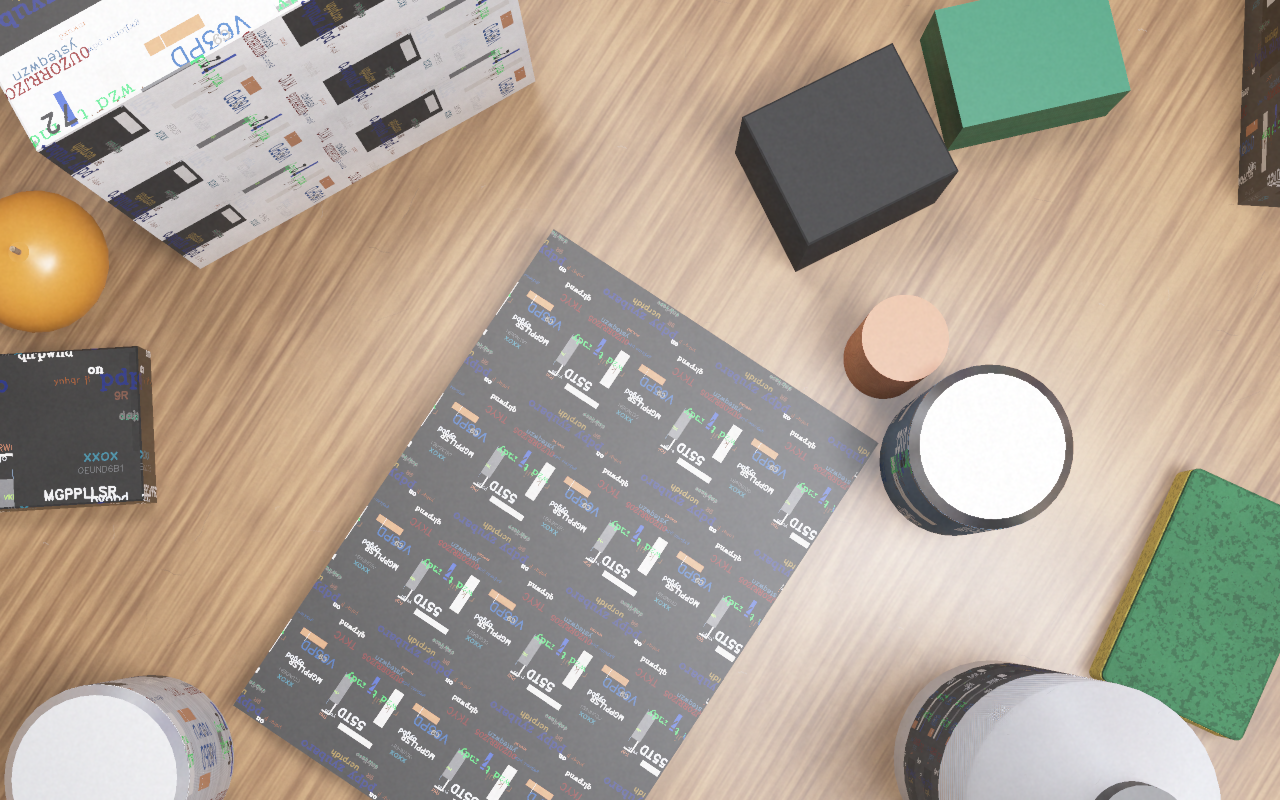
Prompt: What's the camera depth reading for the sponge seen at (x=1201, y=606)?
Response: 99.5 centimetres

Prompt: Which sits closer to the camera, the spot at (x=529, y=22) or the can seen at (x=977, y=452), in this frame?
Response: The can seen at (x=977, y=452)

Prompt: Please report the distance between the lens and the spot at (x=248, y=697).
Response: 99.4 centimetres

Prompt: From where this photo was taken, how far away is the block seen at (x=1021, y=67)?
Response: 99.4 centimetres

